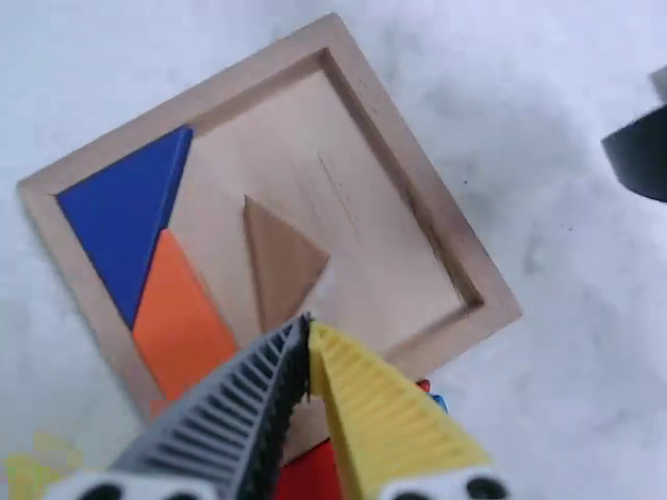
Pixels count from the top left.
What's the distance to the blue triangle @ (120, 218) from the camera position (m)? Reply in plain English.
That's 0.160 meters.
Quick one: depth of the wood-coloured triangle @ (280, 261) (m)? Reply in plain English.
0.161 meters from the camera.
How far back from the lens is the square wooden tray @ (418, 198) (m)? Reply in plain English.
The square wooden tray @ (418, 198) sits about 0.161 meters away.
Work out how far the point at (641, 211) is from the camera's viewpoint. (in m) Reply in plain English.
Estimated at 0.168 meters.
